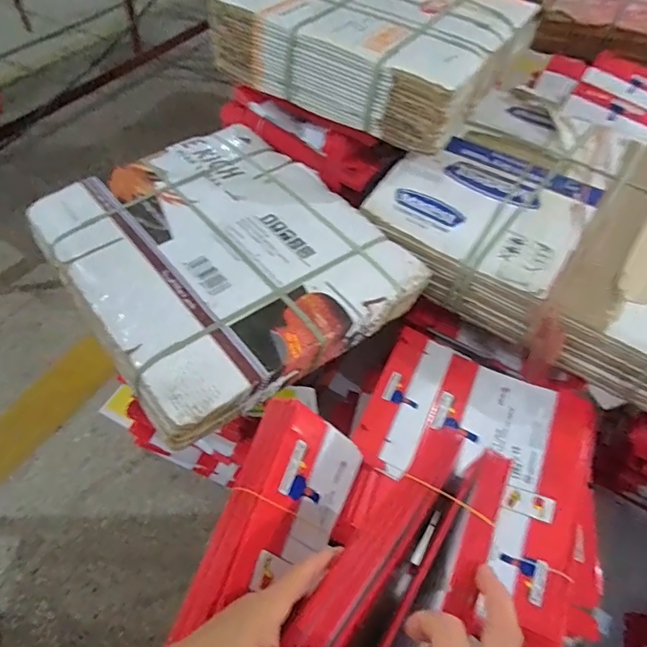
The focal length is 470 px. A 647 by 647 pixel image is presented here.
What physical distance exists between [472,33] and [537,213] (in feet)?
1.104

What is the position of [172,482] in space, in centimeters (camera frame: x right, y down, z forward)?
(-33.9, 35.6, 101.1)

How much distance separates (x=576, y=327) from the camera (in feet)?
2.328

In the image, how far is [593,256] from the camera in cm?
75.3

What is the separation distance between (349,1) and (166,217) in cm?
49.7

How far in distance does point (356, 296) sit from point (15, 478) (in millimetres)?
863

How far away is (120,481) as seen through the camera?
991 millimetres

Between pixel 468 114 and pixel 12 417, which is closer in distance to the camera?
pixel 468 114

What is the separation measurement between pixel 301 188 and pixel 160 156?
27.0cm

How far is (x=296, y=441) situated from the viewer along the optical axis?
1.485 ft

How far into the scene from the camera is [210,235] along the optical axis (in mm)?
715

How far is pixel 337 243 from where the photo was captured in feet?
2.384

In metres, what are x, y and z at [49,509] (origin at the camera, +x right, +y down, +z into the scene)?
(-0.581, 0.393, 0.926)

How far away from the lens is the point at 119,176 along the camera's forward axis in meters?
0.785

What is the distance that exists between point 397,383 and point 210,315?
30.4 cm

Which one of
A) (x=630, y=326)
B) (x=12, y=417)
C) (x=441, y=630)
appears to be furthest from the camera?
(x=12, y=417)

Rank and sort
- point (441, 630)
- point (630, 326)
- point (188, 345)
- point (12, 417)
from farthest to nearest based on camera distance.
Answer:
1. point (12, 417)
2. point (630, 326)
3. point (188, 345)
4. point (441, 630)

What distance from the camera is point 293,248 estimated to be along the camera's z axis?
28.17 inches

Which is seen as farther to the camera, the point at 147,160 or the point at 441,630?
the point at 147,160

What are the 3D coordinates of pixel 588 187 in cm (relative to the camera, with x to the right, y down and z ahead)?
(42.9, -22.1, 83.8)

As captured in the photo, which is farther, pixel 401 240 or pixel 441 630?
pixel 401 240

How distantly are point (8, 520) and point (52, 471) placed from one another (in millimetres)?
124

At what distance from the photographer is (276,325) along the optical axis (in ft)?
2.028
